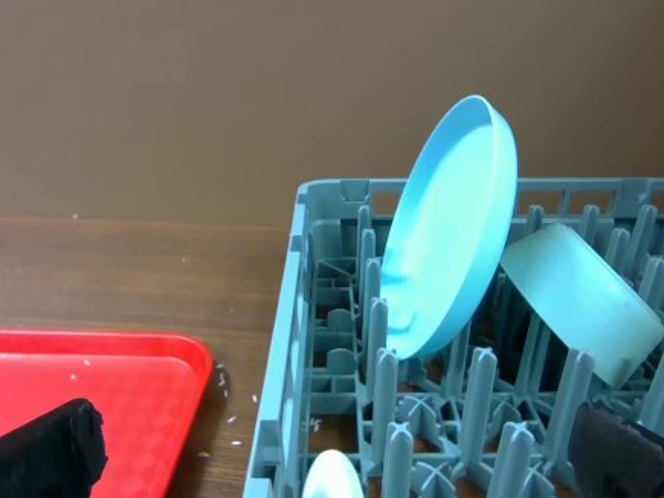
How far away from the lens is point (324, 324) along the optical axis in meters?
0.427

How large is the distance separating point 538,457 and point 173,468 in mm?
217

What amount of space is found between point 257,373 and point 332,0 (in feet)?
1.268

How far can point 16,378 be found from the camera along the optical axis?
0.383 metres

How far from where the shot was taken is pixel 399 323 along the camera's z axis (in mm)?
383

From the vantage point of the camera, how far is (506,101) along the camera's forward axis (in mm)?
545

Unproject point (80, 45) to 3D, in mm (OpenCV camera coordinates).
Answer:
(-291, -236, 568)

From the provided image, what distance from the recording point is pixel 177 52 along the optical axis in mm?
560

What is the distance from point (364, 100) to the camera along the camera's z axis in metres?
0.562

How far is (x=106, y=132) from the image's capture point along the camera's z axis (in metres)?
0.613

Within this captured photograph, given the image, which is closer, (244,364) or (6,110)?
(244,364)

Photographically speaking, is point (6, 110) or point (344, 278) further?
point (6, 110)

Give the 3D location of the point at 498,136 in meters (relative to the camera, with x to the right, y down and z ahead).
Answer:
(0.092, -0.062, 0.272)

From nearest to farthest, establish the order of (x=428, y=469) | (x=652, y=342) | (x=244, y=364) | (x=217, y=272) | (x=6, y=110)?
(x=428, y=469) < (x=652, y=342) < (x=244, y=364) < (x=217, y=272) < (x=6, y=110)

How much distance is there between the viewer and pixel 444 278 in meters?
0.343

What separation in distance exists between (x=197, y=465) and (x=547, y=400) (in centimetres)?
23.7

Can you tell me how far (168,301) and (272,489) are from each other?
0.327 metres

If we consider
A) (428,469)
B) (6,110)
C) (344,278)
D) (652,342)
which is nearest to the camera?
(428,469)

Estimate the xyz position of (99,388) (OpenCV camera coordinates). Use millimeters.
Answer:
(-174, 105, 372)

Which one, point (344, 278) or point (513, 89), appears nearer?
point (344, 278)

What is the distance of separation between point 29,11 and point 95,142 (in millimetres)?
158

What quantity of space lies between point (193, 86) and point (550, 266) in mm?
447

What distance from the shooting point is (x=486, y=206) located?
10.32 inches
